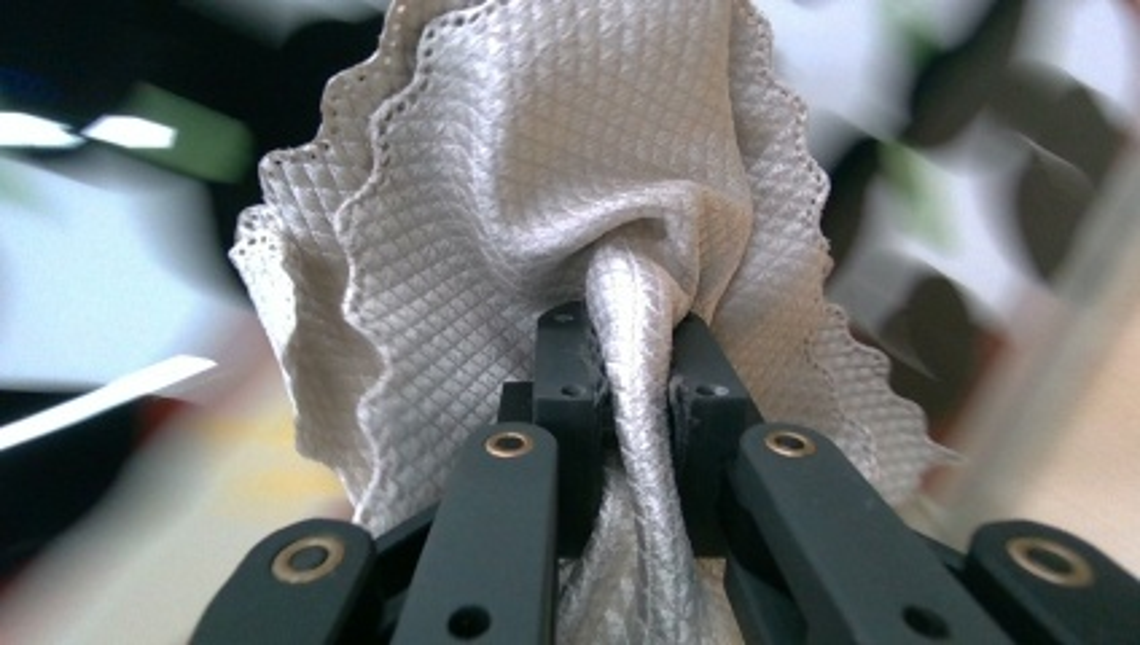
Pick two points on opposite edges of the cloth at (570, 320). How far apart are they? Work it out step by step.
True span ≈ 10.5 cm
Edges: (298, 437), (817, 215)
Span in the image = sqrt((817 - 298)^2 + (437 - 215)^2) = 564 px
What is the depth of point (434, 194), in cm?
9.3
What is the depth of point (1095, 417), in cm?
14.2
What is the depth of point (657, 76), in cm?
9.2
